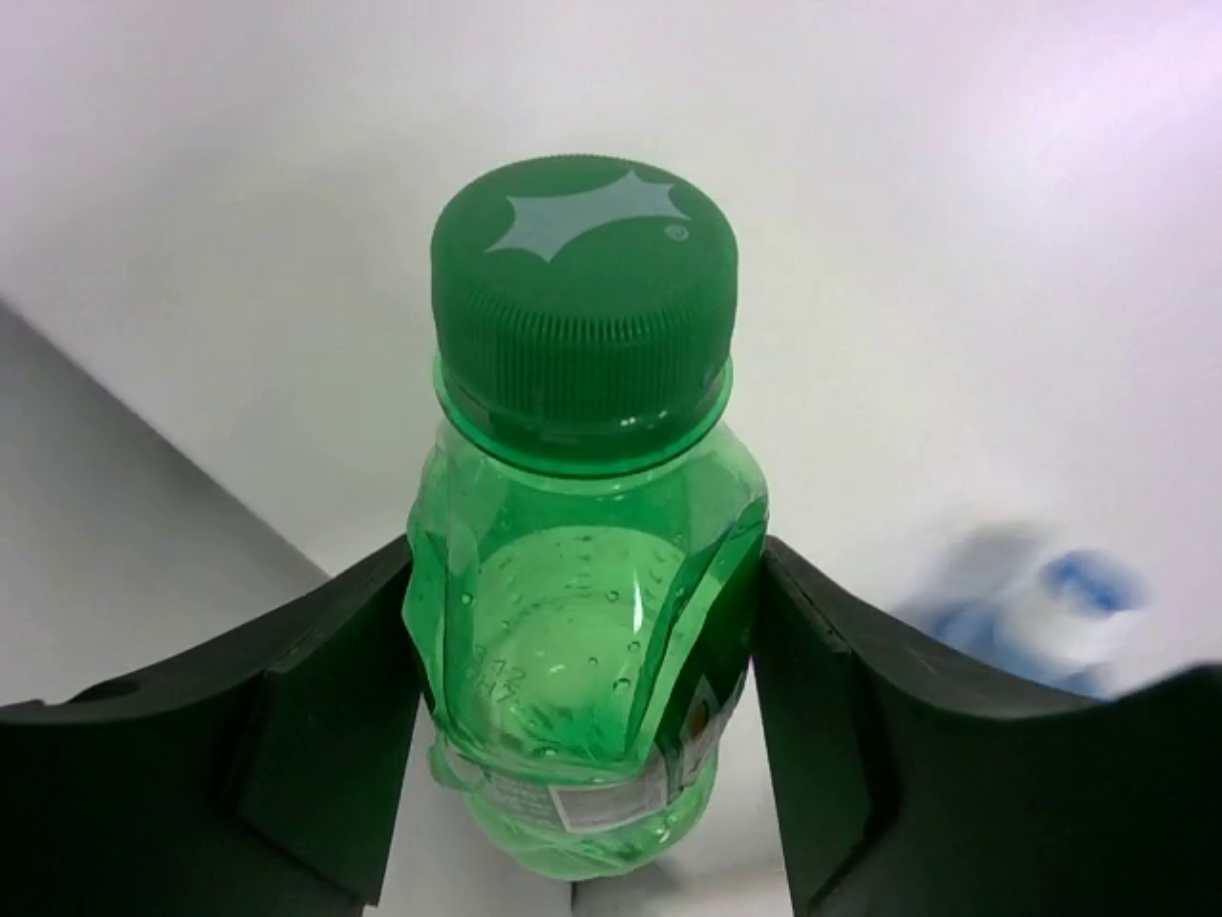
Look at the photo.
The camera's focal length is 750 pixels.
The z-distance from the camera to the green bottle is 10 cm.
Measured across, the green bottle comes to 5 cm.
